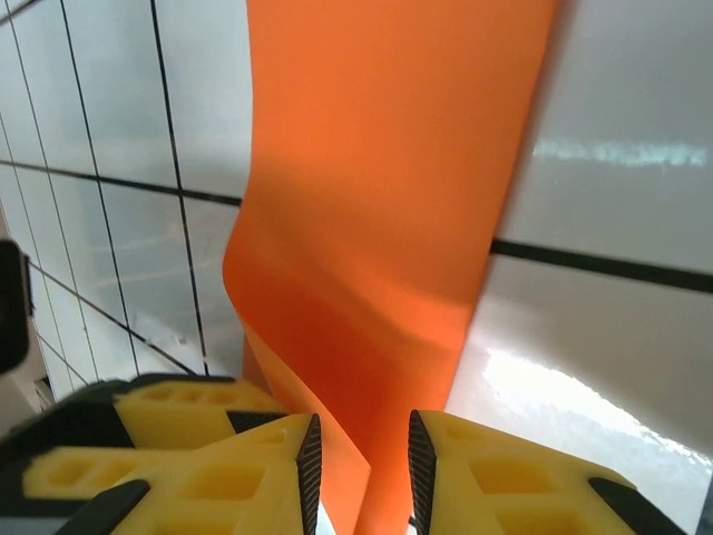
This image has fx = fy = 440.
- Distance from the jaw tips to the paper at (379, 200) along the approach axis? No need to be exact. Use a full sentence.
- Measured along the approach axis, the fingertips are short of the paper at (379, 200) by 0.05 m.
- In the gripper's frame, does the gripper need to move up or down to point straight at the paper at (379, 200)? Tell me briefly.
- Go up.
